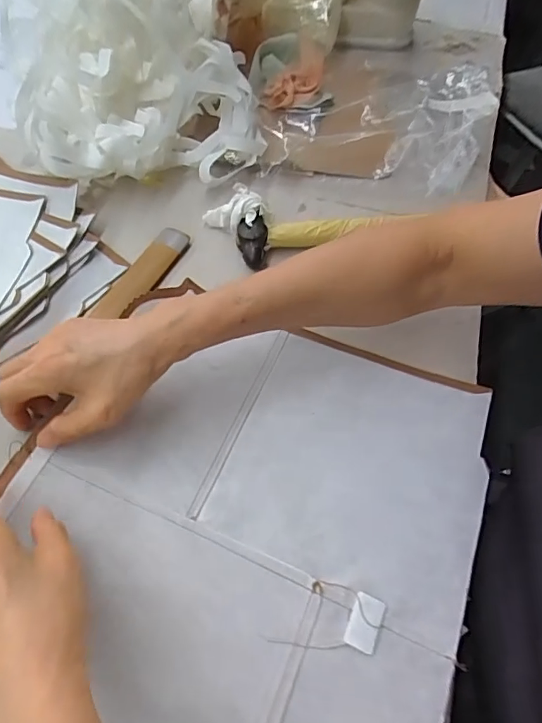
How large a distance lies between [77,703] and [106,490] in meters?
0.154

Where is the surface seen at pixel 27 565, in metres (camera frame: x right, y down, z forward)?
(-0.126, 0.106, 0.233)

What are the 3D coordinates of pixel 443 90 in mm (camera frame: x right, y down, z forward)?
(194, -311, 597)

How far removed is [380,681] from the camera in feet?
0.972

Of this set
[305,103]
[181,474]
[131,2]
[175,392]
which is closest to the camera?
[181,474]

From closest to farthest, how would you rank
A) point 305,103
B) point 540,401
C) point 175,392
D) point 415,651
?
1. point 415,651
2. point 175,392
3. point 305,103
4. point 540,401

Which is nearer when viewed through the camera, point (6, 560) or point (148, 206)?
point (6, 560)

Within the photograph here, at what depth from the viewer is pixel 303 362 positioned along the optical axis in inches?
16.20

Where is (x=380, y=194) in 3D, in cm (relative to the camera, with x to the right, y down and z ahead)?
(11.6, -18.1, 55.5)

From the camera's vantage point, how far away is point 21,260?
0.412 meters

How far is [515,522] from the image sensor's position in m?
0.384

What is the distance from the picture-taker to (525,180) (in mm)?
1562

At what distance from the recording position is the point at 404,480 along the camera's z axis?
37.0 cm

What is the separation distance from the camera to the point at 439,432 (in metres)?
0.395

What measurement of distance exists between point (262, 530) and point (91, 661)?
0.440ft

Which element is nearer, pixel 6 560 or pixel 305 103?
pixel 6 560

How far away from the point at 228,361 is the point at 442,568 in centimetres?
21.9

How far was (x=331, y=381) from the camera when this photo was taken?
40.8cm

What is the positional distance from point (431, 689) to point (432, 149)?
505 millimetres

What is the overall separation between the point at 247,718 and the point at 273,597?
2.69 inches

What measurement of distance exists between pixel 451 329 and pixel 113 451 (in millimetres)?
310

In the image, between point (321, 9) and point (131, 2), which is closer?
point (131, 2)

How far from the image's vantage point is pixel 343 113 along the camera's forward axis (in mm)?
572
